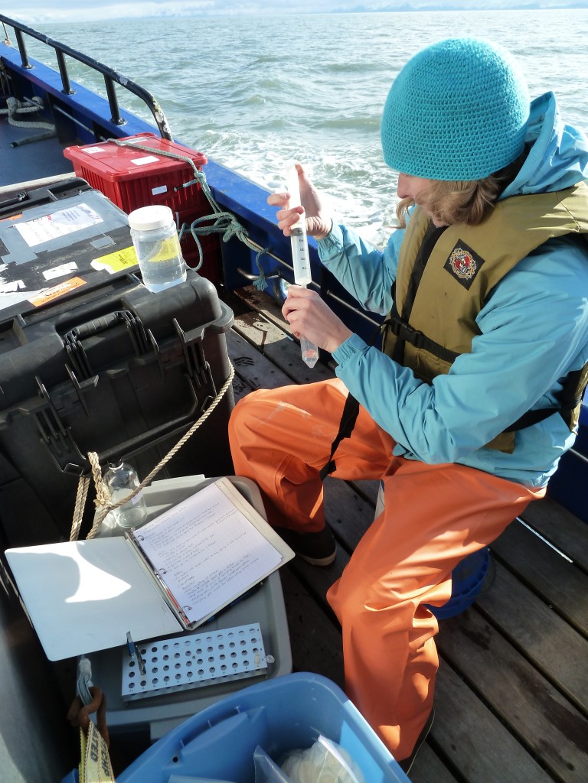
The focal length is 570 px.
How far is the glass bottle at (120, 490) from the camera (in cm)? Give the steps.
Endpoints: (117, 462), (133, 529)
Actual size ≈ 19.3 cm
Size in pixels = √((133 − 117)² + (529 − 462)²) = 69 px
Distance from the camera = focal length × actual size / size in pixels = 570 × 19.3 / 69 = 159.4 cm
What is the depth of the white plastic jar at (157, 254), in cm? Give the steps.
Endpoints: (147, 206), (168, 288)
Actual size ≈ 23.0 cm
Size in pixels = √((168 − 147)² + (288 − 206)²) = 85 px
Distance from the camera = focal length × actual size / size in pixels = 570 × 23.0 / 85 = 154.2 cm
